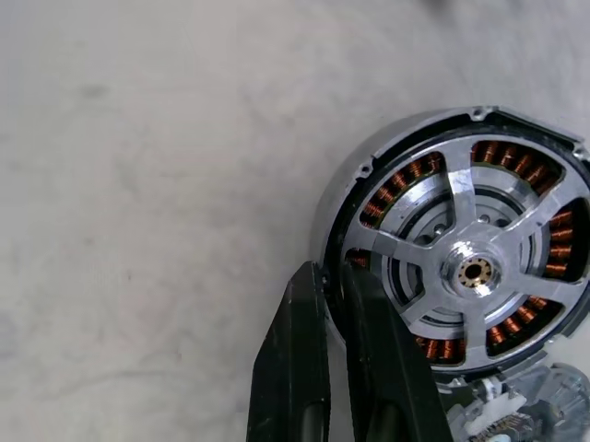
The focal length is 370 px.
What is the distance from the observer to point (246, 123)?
0.128 metres

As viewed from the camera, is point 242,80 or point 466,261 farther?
point 242,80

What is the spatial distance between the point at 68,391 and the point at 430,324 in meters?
0.113

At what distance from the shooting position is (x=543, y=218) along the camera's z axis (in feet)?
0.306

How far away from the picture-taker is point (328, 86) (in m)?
0.137

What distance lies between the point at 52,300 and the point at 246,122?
8.5cm

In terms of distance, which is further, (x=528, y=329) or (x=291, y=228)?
(x=291, y=228)

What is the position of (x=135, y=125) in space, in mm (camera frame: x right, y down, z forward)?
(-50, -31, 117)

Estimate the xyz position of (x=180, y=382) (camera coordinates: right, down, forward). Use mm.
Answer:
(-38, 56, 124)

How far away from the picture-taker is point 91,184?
114mm

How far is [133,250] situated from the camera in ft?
0.388

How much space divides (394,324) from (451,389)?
5.4 centimetres

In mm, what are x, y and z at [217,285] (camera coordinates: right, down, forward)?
(-25, 23, 127)

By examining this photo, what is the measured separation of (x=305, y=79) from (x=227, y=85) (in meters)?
0.029

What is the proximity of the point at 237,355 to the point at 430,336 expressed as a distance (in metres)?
0.067

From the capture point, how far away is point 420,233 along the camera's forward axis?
3.81 inches

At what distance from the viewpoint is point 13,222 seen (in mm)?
108

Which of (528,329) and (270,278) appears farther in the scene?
(270,278)

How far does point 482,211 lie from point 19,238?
5.25 inches

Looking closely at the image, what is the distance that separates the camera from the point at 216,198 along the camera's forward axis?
0.413ft

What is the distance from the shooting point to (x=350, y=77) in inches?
5.47
